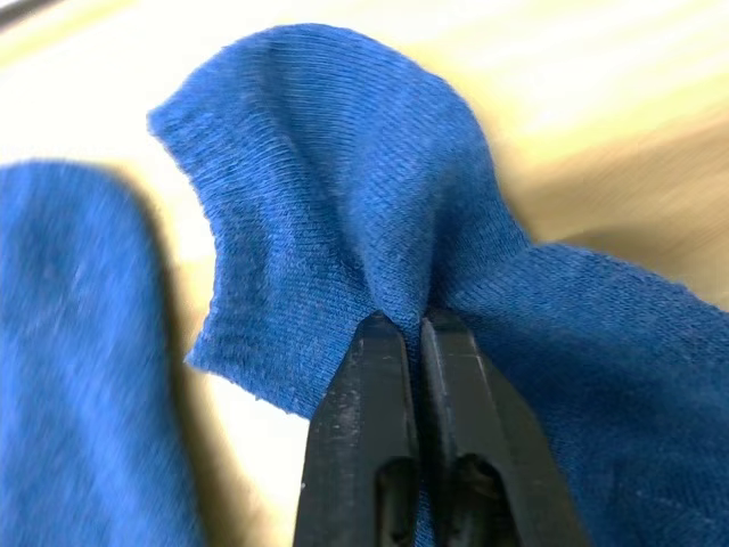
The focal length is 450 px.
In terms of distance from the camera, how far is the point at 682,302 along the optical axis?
8.7 centimetres

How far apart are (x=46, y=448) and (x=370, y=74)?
0.425ft

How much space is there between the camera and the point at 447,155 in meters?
0.10

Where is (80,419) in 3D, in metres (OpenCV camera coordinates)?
(-0.077, 0.040, 0.118)

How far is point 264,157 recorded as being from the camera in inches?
4.01

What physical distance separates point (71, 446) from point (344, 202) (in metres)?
0.10

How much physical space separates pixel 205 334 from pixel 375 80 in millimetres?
71

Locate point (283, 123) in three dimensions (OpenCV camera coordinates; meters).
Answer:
(-0.020, -0.034, 0.103)

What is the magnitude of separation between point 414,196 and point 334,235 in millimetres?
20

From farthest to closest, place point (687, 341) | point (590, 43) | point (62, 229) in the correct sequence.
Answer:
1. point (62, 229)
2. point (590, 43)
3. point (687, 341)

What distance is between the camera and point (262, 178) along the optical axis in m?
0.10

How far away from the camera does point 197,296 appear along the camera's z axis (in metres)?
0.12

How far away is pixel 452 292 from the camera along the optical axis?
9.7 cm

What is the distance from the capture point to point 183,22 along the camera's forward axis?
0.427ft

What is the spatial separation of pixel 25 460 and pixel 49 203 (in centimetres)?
7.2

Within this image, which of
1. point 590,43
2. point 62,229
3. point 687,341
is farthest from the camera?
point 62,229

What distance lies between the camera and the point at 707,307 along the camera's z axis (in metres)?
0.09

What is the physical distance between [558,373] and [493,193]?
0.135 feet

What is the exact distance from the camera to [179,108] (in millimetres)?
105

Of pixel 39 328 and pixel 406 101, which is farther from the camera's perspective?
pixel 39 328

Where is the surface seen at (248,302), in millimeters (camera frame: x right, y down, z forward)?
(-28, 7, 104)

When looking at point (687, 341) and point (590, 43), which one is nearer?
point (687, 341)

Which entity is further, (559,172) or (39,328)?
(39,328)
